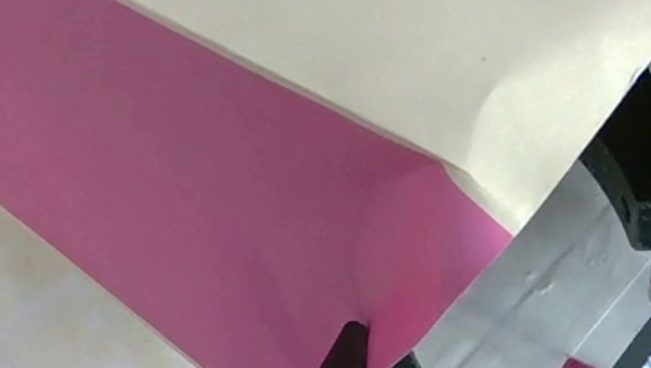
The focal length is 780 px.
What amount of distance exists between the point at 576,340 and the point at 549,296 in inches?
1.36

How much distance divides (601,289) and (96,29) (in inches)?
16.23

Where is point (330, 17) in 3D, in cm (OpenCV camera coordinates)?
(0.1, -2.4, 11.4)

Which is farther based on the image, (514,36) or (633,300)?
(633,300)

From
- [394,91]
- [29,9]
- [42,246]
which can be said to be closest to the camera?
[394,91]

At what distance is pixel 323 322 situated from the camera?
0.137 metres

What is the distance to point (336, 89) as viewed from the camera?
0.341ft

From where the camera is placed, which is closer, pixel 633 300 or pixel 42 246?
pixel 42 246

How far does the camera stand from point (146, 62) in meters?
0.130

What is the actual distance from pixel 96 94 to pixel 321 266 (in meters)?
0.055

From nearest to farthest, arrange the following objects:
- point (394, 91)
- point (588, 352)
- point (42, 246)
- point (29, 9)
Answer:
point (394, 91) → point (29, 9) → point (42, 246) → point (588, 352)

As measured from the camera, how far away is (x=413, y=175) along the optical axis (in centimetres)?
9.8

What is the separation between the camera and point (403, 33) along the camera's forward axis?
0.109 m

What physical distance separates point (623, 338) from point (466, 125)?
436 millimetres

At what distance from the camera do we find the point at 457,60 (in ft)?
0.343

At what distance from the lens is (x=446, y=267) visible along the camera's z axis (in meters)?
0.104

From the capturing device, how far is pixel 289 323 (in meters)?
0.146

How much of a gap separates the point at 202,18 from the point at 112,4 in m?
0.019

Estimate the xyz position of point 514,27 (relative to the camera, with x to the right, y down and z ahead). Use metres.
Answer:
(0.026, -0.021, 0.108)

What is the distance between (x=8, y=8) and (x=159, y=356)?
212mm

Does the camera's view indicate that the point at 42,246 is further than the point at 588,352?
No

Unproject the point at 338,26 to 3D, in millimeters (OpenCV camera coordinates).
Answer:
(2, -22, 112)

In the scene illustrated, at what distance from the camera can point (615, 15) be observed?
0.359 ft
